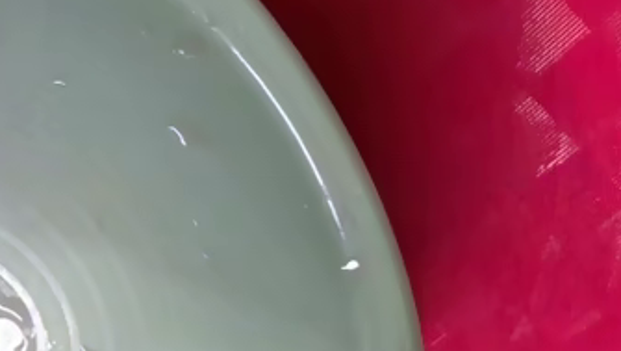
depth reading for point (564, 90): 87 mm
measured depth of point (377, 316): 99 mm
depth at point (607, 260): 91 mm
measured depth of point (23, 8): 103 mm
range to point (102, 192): 108 mm
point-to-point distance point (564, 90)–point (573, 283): 32 mm
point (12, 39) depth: 105 mm
